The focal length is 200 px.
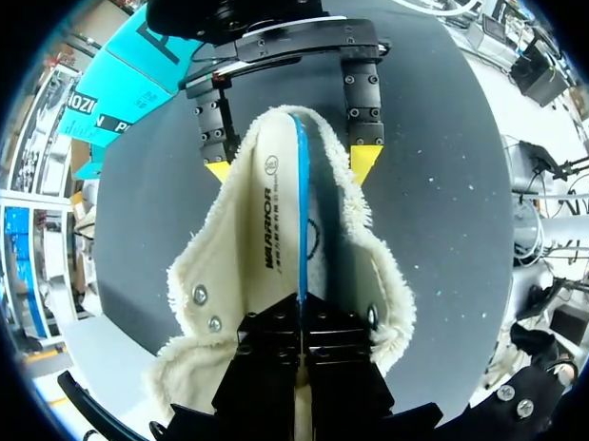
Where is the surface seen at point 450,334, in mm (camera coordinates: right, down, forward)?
(141, 103, 118)

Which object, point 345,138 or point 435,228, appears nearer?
point 435,228

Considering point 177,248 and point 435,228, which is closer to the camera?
point 435,228

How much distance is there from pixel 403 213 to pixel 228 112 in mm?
148

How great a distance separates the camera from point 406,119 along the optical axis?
0.141 meters

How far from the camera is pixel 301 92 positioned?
6.59 inches

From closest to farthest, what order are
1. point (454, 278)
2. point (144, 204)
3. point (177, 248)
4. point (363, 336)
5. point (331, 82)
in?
point (363, 336)
point (454, 278)
point (331, 82)
point (177, 248)
point (144, 204)

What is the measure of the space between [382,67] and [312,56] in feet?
0.255

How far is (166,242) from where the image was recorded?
19.7 centimetres

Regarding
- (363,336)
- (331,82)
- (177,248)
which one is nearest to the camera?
(363,336)

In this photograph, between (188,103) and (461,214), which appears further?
(188,103)

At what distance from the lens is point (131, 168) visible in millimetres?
232

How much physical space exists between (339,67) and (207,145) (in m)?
0.156

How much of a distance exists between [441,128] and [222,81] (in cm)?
18.3

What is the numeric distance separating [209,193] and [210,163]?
66 mm

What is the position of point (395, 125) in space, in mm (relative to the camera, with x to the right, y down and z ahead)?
(86, -82, 144)

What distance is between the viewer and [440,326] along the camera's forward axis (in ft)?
0.402

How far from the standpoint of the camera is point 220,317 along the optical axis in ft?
0.271

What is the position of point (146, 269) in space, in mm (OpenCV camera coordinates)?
(-198, 64, 208)

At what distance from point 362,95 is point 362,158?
3.7 centimetres

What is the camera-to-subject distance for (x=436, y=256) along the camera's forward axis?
0.427 feet

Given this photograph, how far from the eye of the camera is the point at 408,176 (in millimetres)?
140

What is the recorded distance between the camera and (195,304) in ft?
0.234
